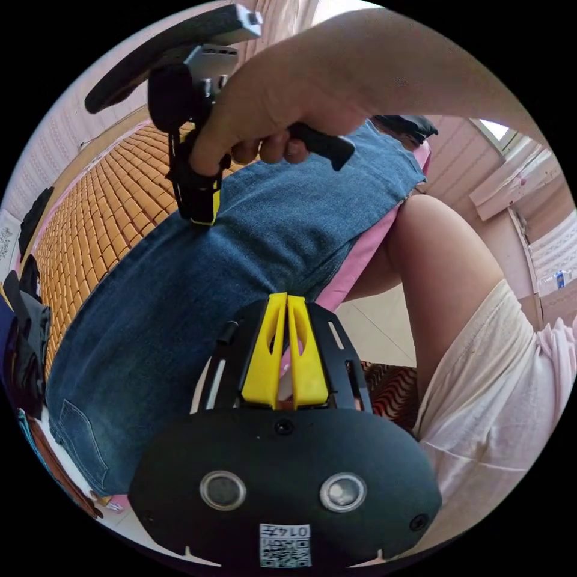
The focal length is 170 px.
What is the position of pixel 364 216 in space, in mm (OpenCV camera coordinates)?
(118, -124, 239)

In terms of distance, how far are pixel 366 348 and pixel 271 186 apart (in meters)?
0.830

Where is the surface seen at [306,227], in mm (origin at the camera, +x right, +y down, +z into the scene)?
(21, -86, 207)

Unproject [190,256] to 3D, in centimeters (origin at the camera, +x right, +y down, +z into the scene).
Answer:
(-11.8, -4.5, 17.7)

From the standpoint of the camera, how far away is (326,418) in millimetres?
48

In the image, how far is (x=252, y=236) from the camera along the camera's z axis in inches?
7.64

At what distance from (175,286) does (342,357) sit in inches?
7.21

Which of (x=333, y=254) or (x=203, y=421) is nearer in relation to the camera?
(x=203, y=421)

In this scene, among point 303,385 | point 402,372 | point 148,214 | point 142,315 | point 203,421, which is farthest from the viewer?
point 402,372

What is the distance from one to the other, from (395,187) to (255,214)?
1.018 feet

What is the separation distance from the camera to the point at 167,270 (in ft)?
0.554

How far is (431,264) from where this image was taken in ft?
0.763

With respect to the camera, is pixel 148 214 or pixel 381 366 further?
pixel 381 366

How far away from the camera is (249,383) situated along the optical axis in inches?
2.57

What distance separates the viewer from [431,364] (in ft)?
0.661

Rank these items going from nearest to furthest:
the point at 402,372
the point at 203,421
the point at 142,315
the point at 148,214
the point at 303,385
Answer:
the point at 203,421, the point at 303,385, the point at 142,315, the point at 148,214, the point at 402,372

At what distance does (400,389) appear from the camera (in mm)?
276

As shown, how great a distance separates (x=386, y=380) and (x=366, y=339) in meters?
0.493

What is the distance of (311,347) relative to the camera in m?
0.084

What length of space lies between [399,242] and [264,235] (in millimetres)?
296

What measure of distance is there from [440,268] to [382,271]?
0.653 feet

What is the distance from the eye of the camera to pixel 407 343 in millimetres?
847

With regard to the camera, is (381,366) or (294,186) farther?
(381,366)
